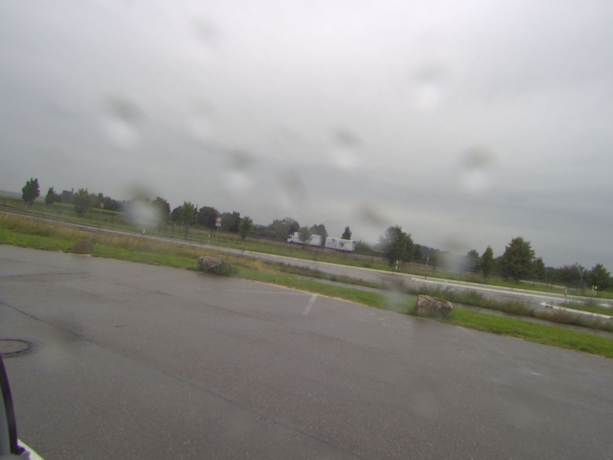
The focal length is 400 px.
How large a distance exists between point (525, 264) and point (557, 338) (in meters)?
45.1

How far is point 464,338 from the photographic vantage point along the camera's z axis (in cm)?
755

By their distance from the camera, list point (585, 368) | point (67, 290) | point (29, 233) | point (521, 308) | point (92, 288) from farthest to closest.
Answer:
1. point (521, 308)
2. point (29, 233)
3. point (92, 288)
4. point (67, 290)
5. point (585, 368)

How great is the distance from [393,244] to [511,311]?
2396cm

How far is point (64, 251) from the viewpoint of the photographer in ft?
43.5

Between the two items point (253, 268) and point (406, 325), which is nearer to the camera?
point (406, 325)

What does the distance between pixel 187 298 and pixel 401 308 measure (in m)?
5.27

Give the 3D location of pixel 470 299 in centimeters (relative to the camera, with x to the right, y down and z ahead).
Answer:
(883, 363, 2175)

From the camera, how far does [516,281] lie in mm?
48566

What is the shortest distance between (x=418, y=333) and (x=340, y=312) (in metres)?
1.75

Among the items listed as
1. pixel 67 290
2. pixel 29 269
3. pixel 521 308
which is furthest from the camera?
pixel 521 308

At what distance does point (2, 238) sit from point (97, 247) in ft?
9.37

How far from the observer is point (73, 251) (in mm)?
13142

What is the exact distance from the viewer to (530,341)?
8230mm

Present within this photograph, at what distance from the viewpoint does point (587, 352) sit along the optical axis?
784 centimetres

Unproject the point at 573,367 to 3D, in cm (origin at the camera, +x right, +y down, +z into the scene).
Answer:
(426, 211, 639)

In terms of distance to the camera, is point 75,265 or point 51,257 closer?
point 75,265

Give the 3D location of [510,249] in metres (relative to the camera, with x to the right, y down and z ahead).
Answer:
(24.82, 2.30, 49.25)

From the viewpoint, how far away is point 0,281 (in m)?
7.55

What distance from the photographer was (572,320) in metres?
19.5

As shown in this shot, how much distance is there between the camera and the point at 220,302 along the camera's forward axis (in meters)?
8.16

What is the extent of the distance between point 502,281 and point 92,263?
135 ft

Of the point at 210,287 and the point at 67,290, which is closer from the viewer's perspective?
the point at 67,290
